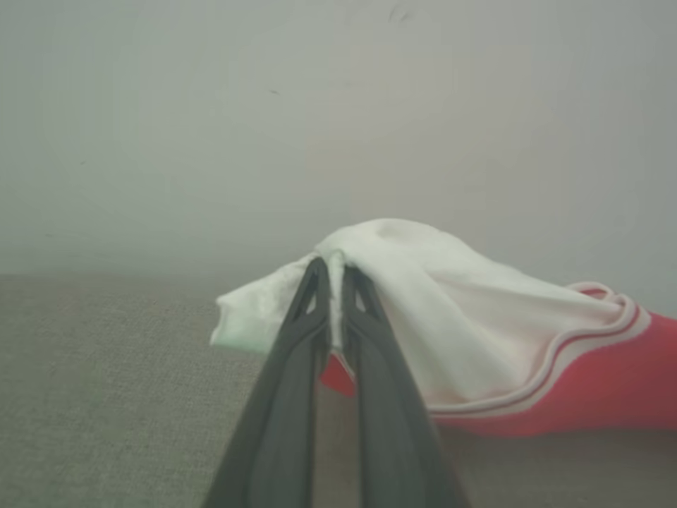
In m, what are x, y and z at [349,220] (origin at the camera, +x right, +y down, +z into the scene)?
(0.013, -0.042, 0.426)

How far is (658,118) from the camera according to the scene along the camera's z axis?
34.1 centimetres

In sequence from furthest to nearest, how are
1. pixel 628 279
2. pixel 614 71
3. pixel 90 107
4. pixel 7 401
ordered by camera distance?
pixel 628 279 > pixel 90 107 > pixel 614 71 > pixel 7 401

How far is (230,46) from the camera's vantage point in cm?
33.9

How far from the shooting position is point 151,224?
454mm

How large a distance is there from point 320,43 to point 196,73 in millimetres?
134

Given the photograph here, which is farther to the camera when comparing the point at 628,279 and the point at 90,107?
the point at 628,279

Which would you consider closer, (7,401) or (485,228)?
(7,401)

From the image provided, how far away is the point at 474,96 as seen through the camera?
13.59 inches

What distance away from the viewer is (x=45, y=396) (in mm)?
213

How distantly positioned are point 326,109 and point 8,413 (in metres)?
0.349

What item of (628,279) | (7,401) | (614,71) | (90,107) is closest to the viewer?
(7,401)

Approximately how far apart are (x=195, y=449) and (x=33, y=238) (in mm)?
432

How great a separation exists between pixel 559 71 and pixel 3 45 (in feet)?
1.932

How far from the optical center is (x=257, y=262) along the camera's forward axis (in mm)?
469

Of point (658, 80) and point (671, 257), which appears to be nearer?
point (658, 80)

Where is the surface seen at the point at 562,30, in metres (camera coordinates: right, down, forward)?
(0.216, -0.216, 0.311)

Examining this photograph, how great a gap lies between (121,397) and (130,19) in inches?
13.86

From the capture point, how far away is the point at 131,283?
323 millimetres

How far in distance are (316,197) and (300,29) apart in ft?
0.572

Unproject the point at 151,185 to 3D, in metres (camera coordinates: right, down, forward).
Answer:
(-0.231, -0.085, 0.425)

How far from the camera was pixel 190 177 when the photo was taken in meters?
0.416

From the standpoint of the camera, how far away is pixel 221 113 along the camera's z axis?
1.228ft
